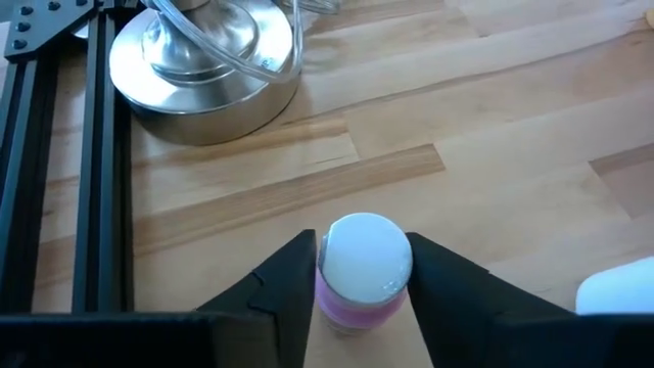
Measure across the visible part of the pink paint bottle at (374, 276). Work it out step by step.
Real size ≈ 2.5 cm
Edges: (318, 265), (407, 283)
Size in pixels = √((407 - 318)² + (283 - 265)²) = 91 px
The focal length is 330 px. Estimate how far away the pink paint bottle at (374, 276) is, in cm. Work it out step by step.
Distance = focal length × real size / size in pixels = 330 × 2.5 / 91 = 9.1 cm
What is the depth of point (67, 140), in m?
0.231
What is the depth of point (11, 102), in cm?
22.3
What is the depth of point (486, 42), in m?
0.276
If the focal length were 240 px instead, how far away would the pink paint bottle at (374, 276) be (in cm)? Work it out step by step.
Distance = focal length × real size / size in pixels = 240 × 2.5 / 91 = 6.6 cm
